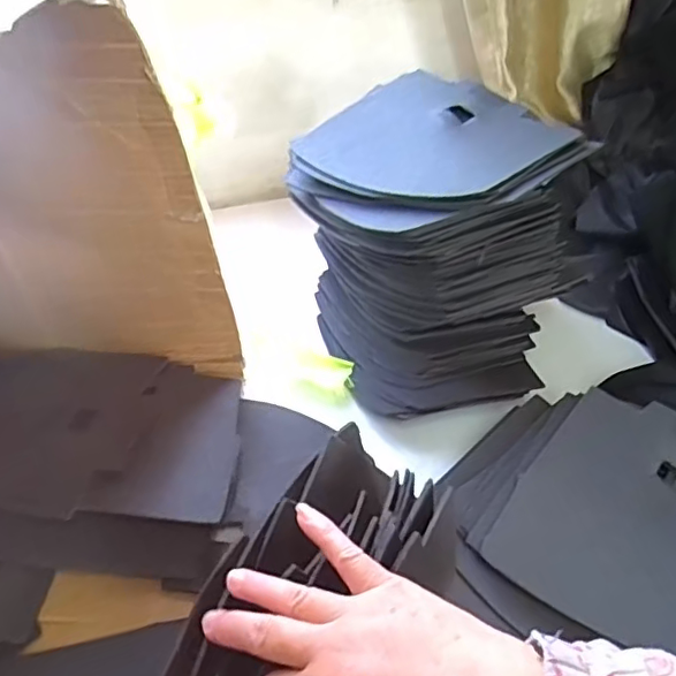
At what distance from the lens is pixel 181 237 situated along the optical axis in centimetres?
59.9

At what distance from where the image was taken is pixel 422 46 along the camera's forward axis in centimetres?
92.6

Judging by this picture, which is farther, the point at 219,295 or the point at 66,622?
the point at 219,295

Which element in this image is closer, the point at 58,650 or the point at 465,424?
the point at 58,650

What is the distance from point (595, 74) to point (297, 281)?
512 millimetres

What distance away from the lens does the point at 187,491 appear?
1.878 ft

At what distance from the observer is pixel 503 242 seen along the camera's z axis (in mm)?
588

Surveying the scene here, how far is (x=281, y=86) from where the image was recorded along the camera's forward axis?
0.898 metres

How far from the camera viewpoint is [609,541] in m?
0.511

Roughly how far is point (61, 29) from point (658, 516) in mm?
574

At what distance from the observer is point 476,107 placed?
0.661m

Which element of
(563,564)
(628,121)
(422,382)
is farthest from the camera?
(628,121)

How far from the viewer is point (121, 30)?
1.520 ft

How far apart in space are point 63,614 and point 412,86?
595 mm

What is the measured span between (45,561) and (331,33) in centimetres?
69.7

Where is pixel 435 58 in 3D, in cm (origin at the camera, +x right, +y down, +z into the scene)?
(13.7, -38.8, 92.4)

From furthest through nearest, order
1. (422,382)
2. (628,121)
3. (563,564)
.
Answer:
(628,121), (422,382), (563,564)

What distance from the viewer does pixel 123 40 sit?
469 mm

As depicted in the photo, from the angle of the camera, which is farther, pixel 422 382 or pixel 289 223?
pixel 289 223

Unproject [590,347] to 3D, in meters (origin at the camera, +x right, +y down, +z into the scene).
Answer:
(0.275, 0.010, 0.706)

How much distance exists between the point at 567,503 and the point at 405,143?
360mm

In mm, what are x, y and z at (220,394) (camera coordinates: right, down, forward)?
(-118, 57, 672)

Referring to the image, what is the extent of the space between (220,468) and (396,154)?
13.10 inches
